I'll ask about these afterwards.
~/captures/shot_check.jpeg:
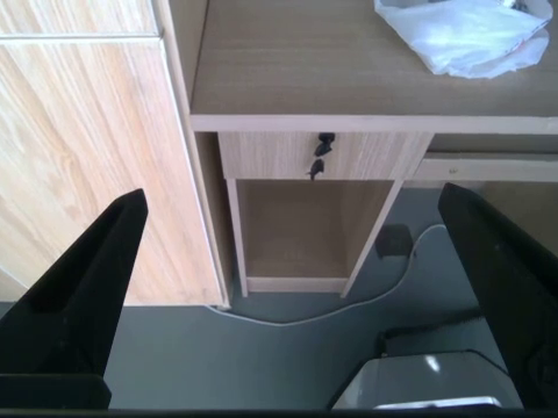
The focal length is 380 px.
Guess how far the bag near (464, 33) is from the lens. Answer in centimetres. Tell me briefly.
It's roughly 49 cm from the lens.
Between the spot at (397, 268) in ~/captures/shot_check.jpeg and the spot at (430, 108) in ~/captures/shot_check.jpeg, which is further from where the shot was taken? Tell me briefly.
Farther: the spot at (397, 268) in ~/captures/shot_check.jpeg
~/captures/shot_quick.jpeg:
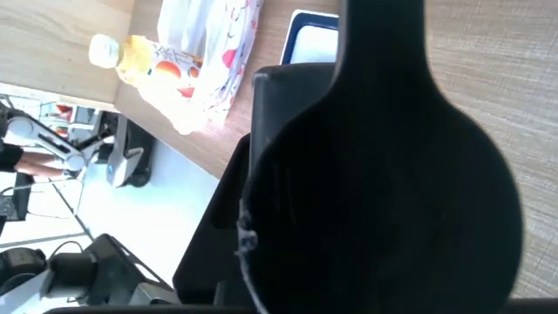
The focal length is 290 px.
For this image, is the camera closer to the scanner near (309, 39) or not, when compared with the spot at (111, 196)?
yes
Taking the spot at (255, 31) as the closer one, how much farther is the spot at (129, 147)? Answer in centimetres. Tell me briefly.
It's 143 cm farther away.
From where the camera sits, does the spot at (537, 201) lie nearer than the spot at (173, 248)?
yes
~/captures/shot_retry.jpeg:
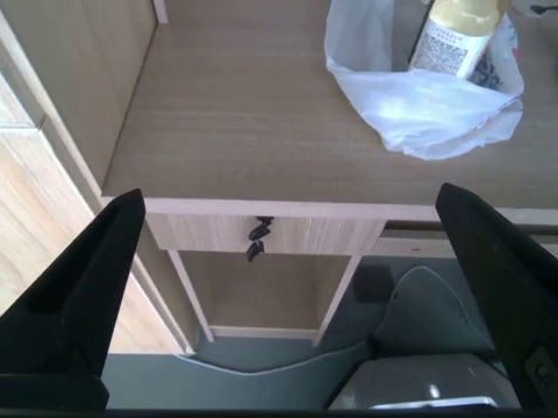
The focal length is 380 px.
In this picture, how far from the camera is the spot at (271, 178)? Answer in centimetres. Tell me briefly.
43 cm or so.
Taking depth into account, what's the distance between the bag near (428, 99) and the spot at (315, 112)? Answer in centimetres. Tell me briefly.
It's about 14 cm.
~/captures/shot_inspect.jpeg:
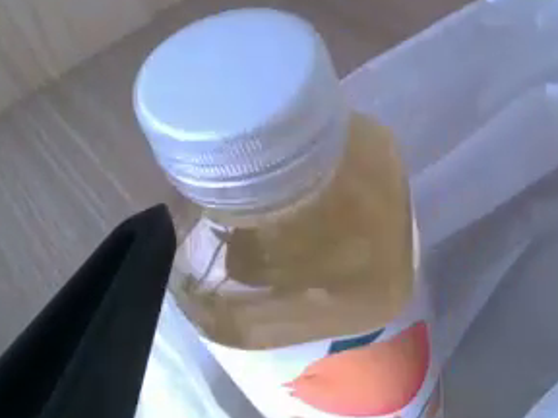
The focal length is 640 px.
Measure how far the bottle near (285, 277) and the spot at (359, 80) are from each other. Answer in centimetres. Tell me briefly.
Around 21 cm.
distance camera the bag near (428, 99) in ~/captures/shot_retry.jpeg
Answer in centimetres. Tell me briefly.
I'd say 41 cm.
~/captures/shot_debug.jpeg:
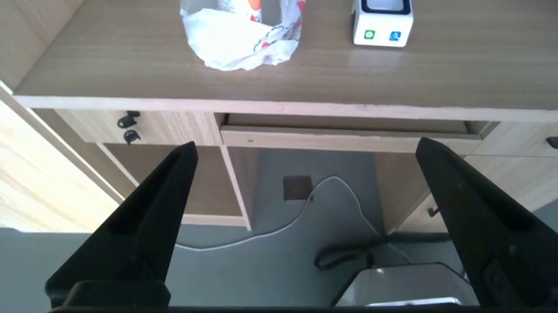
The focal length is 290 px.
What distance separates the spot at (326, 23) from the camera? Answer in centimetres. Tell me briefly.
59 cm or so.
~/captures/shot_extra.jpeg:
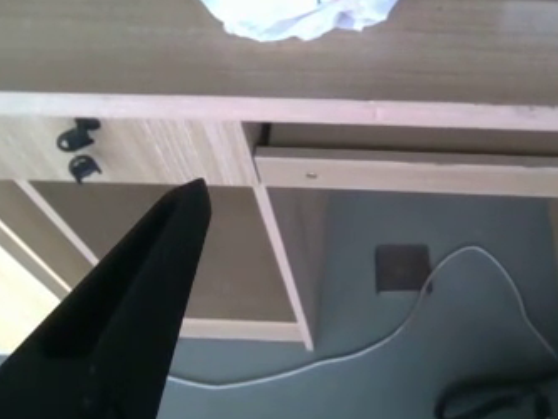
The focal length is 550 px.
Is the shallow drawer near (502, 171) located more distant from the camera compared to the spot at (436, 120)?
yes
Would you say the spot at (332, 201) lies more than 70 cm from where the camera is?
yes
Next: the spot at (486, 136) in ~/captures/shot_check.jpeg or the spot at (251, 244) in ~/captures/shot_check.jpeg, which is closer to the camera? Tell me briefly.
That would be the spot at (486, 136) in ~/captures/shot_check.jpeg.
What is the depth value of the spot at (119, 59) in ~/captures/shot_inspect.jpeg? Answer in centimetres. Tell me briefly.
51 cm from the camera.
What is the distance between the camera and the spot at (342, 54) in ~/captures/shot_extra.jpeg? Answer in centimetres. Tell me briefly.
That's 50 cm.
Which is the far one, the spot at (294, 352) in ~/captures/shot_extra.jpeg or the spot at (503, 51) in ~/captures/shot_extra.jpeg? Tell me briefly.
The spot at (294, 352) in ~/captures/shot_extra.jpeg is deeper.
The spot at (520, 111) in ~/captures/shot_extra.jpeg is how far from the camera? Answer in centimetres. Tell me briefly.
Roughly 44 cm from the viewpoint.
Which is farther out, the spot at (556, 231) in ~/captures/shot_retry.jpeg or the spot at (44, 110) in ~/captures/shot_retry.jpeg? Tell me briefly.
I think the spot at (556, 231) in ~/captures/shot_retry.jpeg.
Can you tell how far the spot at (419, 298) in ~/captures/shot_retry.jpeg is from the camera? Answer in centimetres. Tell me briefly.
113 cm from the camera.
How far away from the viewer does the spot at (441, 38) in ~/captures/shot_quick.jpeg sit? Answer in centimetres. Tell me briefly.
It's roughly 28 cm from the lens.
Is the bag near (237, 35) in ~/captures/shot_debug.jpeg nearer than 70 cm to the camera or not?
yes
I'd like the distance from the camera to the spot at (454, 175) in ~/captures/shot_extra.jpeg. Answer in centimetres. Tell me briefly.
The camera is 56 cm from the spot at (454, 175) in ~/captures/shot_extra.jpeg.
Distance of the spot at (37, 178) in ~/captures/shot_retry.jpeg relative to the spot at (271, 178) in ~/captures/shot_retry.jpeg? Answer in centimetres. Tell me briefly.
~23 cm
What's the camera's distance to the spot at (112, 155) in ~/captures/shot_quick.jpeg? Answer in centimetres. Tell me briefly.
The spot at (112, 155) in ~/captures/shot_quick.jpeg sits about 190 cm away.
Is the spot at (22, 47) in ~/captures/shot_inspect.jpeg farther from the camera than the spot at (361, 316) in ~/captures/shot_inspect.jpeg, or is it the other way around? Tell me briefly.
That's the spot at (22, 47) in ~/captures/shot_inspect.jpeg.
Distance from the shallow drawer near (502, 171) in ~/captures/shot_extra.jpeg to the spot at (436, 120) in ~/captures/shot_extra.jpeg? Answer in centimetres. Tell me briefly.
Just about 12 cm.
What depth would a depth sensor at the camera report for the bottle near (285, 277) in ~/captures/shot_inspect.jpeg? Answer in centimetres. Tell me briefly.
That's 14 cm.
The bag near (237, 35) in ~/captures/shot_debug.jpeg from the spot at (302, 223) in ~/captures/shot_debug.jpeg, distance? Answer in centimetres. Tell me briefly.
I'd say 80 cm.
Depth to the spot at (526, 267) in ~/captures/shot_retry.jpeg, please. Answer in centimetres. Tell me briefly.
I'd say 10 cm.
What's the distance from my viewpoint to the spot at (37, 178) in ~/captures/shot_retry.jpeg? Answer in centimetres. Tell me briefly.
36 cm from the camera.
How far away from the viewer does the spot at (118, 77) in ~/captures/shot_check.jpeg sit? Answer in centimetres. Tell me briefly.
It's about 41 cm away.
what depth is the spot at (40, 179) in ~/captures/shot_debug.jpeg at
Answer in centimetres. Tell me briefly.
71 cm from the camera.
